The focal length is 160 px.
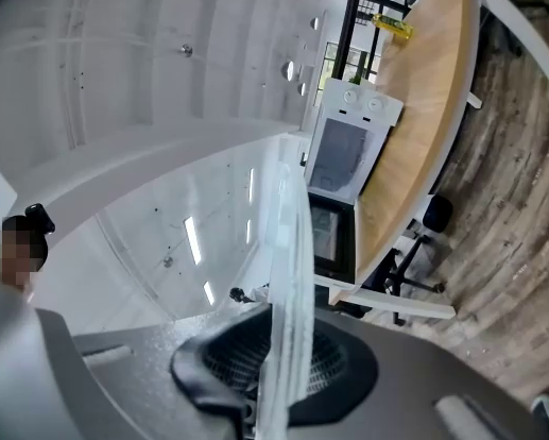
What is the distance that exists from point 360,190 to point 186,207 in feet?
12.975

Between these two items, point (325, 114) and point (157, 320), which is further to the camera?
point (157, 320)

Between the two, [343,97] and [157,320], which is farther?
[157,320]

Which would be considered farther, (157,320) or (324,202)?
(157,320)

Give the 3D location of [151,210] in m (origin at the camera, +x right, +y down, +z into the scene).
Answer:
(-2.479, -0.187, 2.779)

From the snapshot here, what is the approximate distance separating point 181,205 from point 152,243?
1.096 metres

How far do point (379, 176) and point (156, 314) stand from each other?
4.783 metres

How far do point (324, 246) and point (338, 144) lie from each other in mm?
397

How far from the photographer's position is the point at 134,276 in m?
2.468

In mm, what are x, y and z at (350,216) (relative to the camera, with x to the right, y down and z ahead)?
(324, -16, 639)

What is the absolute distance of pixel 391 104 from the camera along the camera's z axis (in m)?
0.384

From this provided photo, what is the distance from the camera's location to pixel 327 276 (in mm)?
439

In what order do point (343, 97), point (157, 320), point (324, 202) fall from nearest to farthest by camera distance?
1. point (343, 97)
2. point (324, 202)
3. point (157, 320)

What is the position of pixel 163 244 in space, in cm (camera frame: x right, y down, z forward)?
(-252.3, 55.7, 319.3)

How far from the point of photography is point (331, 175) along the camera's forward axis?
0.668 m

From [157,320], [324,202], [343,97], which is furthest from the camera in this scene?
[157,320]

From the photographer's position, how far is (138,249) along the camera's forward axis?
2583 mm

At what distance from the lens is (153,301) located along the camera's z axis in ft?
9.749

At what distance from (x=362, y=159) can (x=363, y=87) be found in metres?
0.274

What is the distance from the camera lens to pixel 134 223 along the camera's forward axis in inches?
96.35

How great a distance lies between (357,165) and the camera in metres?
0.604

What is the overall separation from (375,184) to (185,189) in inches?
155.29

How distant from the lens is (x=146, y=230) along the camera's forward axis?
2716 mm
